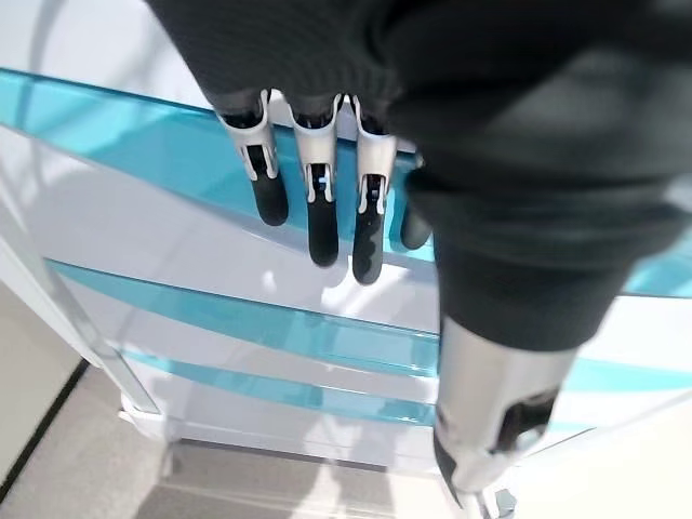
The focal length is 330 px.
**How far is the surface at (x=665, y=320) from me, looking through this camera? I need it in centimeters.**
The surface at (x=665, y=320) sits about 18.1cm away.

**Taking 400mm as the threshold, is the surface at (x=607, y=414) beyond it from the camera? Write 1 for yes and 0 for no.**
0

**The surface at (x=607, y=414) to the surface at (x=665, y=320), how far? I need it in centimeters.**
13.4cm or so.

